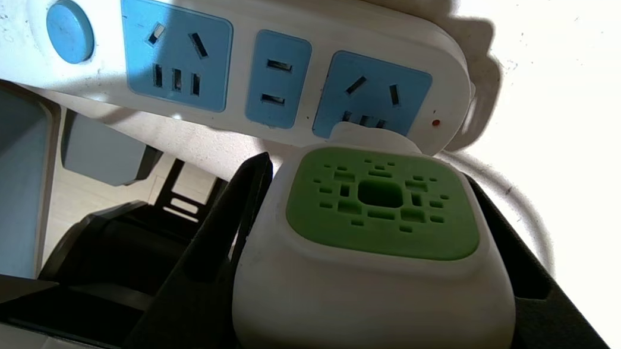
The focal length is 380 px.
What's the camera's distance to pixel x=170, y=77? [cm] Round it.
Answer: 15 centimeters
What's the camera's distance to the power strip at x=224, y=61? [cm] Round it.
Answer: 15 centimeters
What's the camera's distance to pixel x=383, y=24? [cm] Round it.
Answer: 14 centimeters
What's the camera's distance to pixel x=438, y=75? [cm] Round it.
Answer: 14 centimeters
